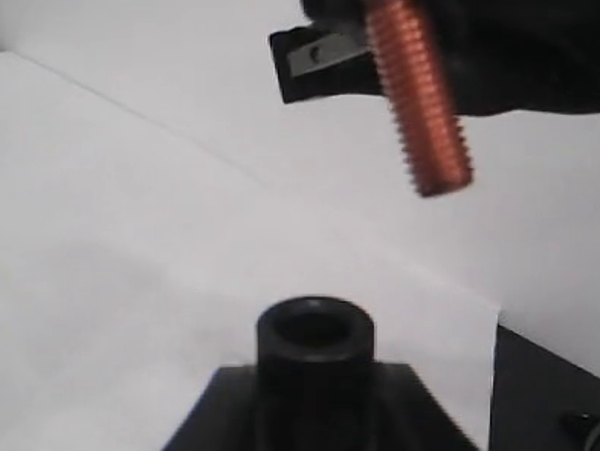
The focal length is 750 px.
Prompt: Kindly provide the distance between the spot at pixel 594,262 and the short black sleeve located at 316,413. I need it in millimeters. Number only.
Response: 633

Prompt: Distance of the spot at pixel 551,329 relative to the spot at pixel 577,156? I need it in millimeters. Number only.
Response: 181

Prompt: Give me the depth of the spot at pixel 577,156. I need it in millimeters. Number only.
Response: 637

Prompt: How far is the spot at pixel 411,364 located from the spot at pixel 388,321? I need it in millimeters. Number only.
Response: 50

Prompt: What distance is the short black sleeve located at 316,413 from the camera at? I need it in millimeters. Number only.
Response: 102

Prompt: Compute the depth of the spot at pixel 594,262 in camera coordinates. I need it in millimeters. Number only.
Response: 678

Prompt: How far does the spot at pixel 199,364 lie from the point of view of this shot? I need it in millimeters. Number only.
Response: 536

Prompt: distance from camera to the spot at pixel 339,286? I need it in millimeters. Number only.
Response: 679

